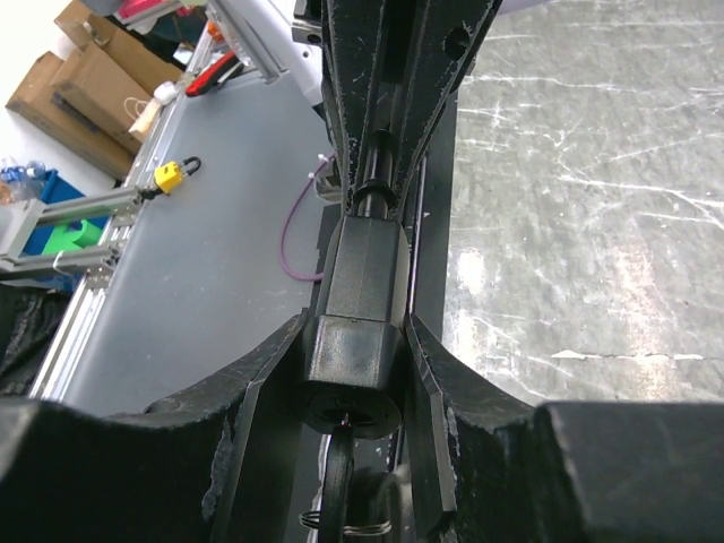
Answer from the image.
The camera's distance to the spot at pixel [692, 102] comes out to 453 mm.
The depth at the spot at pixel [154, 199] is 760 mm.
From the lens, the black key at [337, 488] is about 101 mm away.
